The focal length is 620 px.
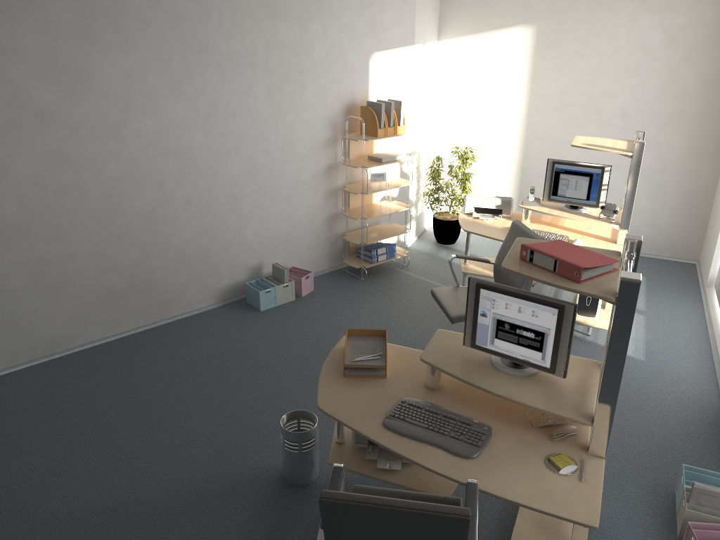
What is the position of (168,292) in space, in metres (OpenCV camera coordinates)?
(-1.62, 0.19, 5.26)

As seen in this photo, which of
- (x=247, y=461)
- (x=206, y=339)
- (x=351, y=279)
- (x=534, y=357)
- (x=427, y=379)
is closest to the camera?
(x=534, y=357)

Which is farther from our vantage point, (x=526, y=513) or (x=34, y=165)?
(x=34, y=165)

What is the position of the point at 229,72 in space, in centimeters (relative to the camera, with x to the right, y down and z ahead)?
(-105, -159, 501)

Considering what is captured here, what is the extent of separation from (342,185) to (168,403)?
2.81 m

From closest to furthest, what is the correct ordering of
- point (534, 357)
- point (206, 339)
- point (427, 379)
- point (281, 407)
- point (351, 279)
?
1. point (534, 357)
2. point (427, 379)
3. point (281, 407)
4. point (206, 339)
5. point (351, 279)

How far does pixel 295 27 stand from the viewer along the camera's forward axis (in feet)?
17.3

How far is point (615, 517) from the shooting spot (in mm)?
3327

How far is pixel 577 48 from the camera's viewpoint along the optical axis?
6.34 metres

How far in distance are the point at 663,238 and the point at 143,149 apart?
5.29 meters

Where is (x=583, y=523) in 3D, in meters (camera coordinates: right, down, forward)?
(0.84, 0.95, 2.33)

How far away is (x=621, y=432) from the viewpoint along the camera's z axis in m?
3.99

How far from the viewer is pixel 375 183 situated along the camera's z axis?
6.14 metres

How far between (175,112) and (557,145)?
4.06 meters

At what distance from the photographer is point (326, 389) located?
3.13 metres

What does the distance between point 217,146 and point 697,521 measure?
13.7ft

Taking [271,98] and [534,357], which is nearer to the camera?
[534,357]

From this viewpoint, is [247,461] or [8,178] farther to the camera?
[8,178]

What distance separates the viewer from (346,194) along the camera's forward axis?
6.21 m

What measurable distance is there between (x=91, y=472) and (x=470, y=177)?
4759 mm

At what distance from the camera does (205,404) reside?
423 cm

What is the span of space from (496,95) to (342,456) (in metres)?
4.81

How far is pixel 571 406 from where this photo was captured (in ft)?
9.00
